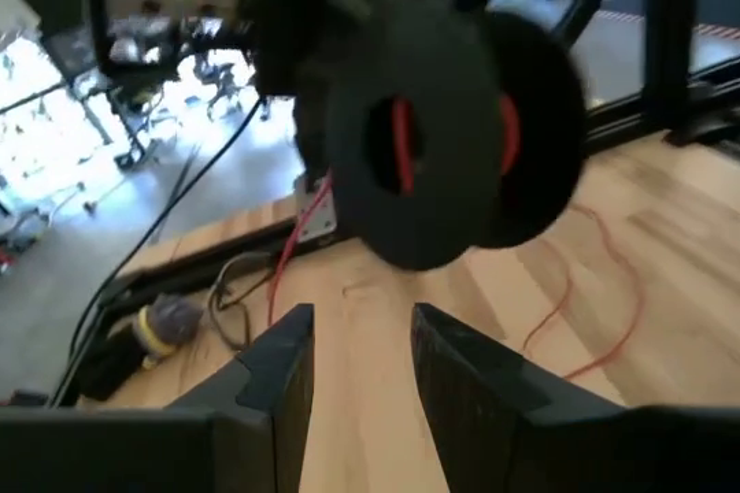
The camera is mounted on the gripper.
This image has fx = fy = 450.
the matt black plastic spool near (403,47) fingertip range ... 8.1 centimetres
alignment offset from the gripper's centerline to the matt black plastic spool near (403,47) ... right: 1.1 centimetres / up: 6.7 centimetres
